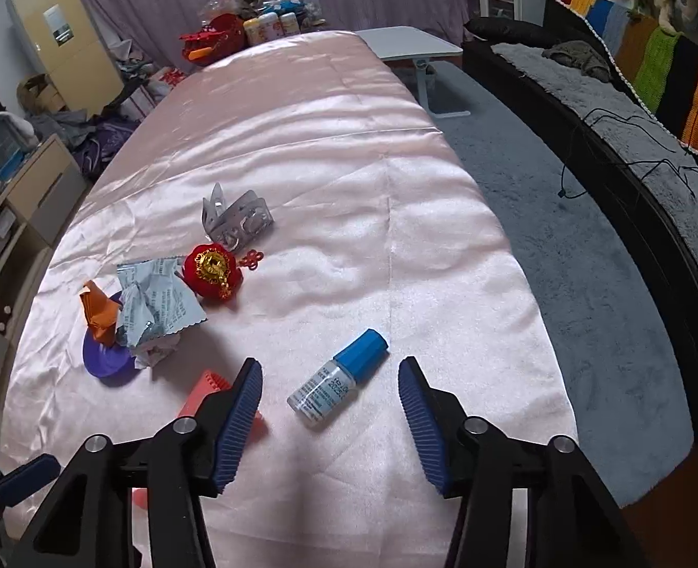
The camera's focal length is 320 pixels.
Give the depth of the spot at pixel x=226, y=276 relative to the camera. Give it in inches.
7.6 inches
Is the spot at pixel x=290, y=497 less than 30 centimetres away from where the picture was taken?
yes
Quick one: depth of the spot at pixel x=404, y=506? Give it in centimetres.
11.8 centimetres
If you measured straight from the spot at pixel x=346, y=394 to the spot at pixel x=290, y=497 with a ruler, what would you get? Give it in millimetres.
62 millimetres
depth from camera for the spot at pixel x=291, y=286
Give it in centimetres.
20.0 centimetres
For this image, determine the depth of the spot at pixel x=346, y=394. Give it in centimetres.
15.6 centimetres
